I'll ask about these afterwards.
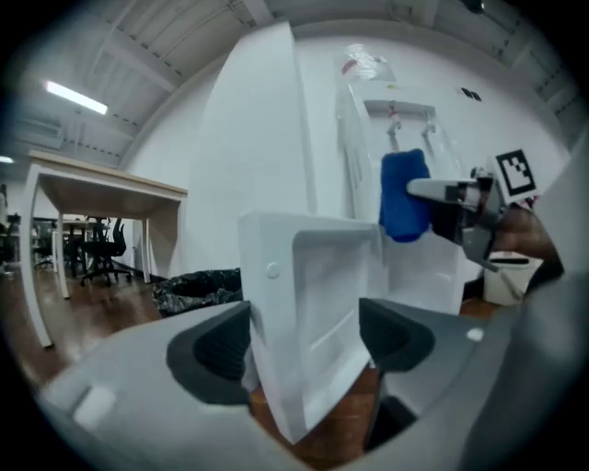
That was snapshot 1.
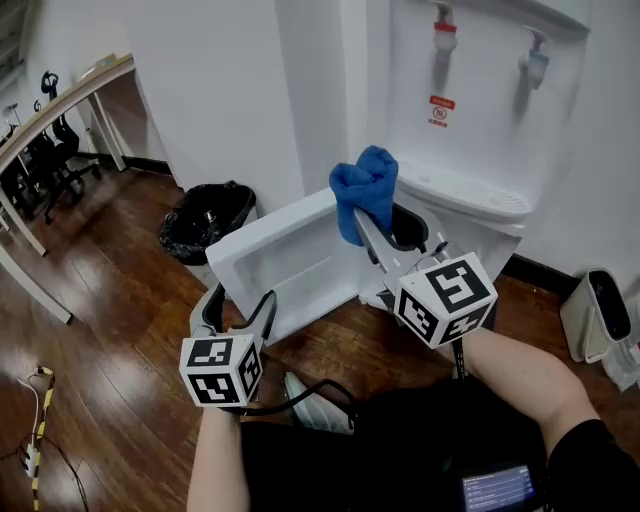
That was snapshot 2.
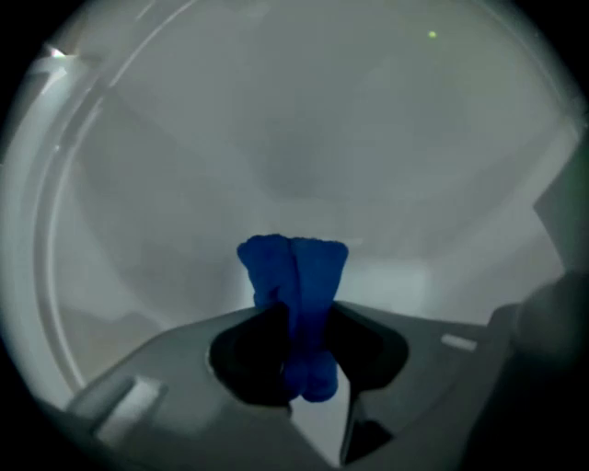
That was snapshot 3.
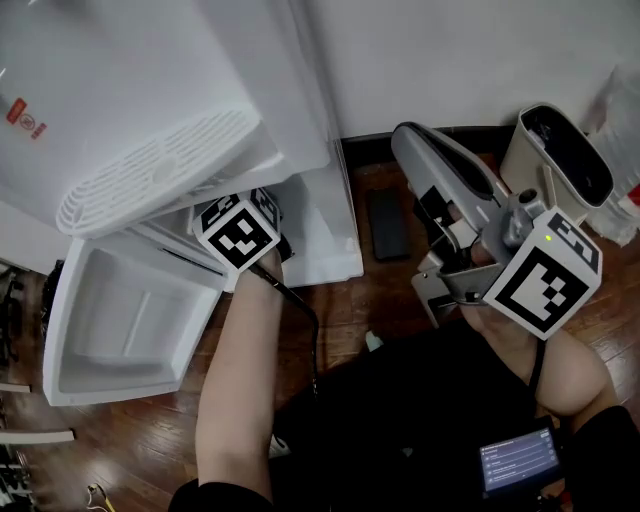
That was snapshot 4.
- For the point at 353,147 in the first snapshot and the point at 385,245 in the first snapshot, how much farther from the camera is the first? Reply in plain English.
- Close to 98 millimetres.
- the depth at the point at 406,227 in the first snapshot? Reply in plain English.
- 183 millimetres or so.
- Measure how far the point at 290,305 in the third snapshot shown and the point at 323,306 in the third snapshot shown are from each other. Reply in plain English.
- Estimated: 23 millimetres.
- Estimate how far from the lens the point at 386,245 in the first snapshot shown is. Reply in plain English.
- Around 304 millimetres.
